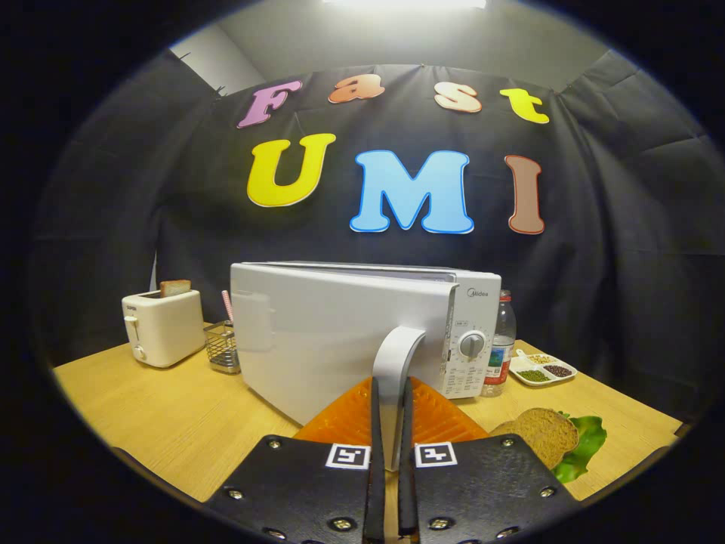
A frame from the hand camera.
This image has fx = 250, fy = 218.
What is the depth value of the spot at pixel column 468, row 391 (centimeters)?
32.5

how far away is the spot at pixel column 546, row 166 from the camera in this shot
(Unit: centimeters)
60.2

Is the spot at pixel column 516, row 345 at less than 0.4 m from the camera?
no

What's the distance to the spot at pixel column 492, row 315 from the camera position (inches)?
12.3

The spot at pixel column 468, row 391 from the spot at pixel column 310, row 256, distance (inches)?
22.5

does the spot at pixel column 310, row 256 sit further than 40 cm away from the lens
yes

